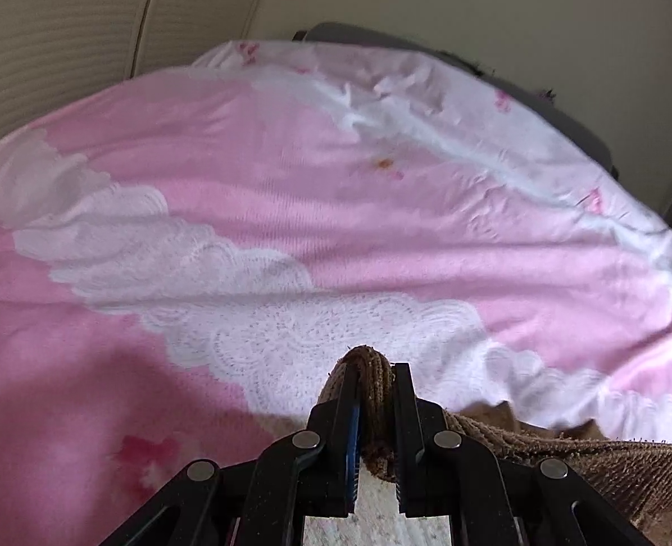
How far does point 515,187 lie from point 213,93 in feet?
1.500

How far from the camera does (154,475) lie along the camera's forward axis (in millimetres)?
142

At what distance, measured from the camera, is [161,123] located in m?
0.385

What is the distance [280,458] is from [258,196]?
28.7 cm

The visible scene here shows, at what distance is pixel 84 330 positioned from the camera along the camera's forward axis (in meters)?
0.177

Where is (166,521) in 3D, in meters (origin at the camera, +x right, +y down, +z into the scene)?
(-0.036, 0.049, 0.050)

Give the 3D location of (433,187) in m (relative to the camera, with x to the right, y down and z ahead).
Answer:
(0.115, -0.104, 0.395)

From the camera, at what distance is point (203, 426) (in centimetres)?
17.3

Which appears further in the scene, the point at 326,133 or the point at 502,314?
the point at 326,133

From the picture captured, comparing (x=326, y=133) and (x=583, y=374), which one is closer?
(x=583, y=374)

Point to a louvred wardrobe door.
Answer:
(43, 33)

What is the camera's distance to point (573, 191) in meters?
0.468

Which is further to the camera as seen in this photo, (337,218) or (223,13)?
(223,13)

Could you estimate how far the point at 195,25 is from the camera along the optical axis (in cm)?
128.0

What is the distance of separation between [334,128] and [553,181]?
1.181 ft

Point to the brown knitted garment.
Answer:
(632, 461)

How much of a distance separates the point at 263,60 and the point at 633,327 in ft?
2.745

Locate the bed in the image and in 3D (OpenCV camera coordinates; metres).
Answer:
[323,219], at (-0.012, -0.050, 0.323)

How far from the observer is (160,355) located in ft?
0.619

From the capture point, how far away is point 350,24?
58.75 inches
